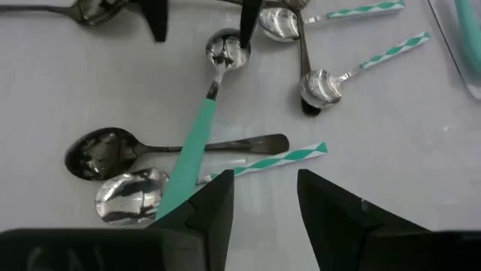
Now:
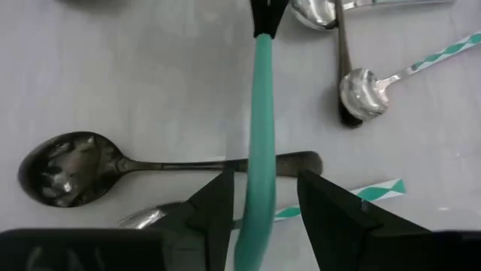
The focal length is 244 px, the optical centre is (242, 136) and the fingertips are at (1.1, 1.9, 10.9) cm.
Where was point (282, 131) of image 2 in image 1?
[257, 119]
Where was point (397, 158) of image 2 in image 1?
[349, 138]
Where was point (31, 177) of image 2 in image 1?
[73, 164]
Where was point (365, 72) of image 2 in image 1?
[320, 71]
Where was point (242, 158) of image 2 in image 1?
[227, 141]
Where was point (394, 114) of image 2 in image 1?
[347, 104]
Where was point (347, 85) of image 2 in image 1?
[306, 82]
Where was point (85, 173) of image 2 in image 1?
[110, 158]
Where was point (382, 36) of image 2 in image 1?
[337, 43]
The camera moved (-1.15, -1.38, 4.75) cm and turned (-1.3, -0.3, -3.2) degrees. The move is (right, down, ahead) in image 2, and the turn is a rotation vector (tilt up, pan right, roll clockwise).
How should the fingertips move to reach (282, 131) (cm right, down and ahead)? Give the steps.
Same point in image 1: (257, 119)
Lens distortion: small
With the camera's turn undone = (257, 119) rotated by (1.3, 0.3, 3.2) degrees = (259, 114)
Shift in x = 259 - 282 = -23 px
Pixels from centre = 259 - 242 = 17 px
Depth = (focal length * move right - pixels from centre * move ahead) / shift = (244 * (-1.15) - 17 * 4.75) / (-23) = (-280.6 - 80.75) / (-23) = -361.35 / (-23) = 15.7 cm
Right of the camera = (x - centre x) * depth / focal length = (282 - 242) * 15.7 / 244 = 2.6 cm
Down from the camera = (y - centre y) * depth / focal length = (131 - 136) * 15.7 / 244 = -0.3 cm
Offset = (right, down, depth) - fingertips = (2.6, -0.3, 15.7) - (1.1, 1.9, 10.9) = (1.5, -2.2, 4.8) cm
If I closed now, would that point be between the fingertips? no
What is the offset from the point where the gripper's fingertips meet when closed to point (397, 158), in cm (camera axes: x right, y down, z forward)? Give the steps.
Same point in image 1: (349, 138)
Lens distortion: small
With the camera's turn undone = (349, 138) rotated by (1.3, 0.3, 3.2) degrees = (350, 138)
Shift in x = 350 - 397 = -47 px
Pixels from centre = 350 - 242 = 108 px
Depth = (focal length * move right - pixels from centre * move ahead) / shift = (244 * (-1.15) - 108 * 4.75) / (-47) = (-280.6 - 513) / (-47) = -793.6 / (-47) = 16.9 cm
Right of the camera ≈ 10.9 cm
Down from the camera ≈ 1.5 cm
Offset = (right, down, depth) - fingertips = (10.9, 1.5, 16.9) - (1.1, 1.9, 10.9) = (9.8, -0.4, 6.0) cm
If I closed now, would that point be between the fingertips? no
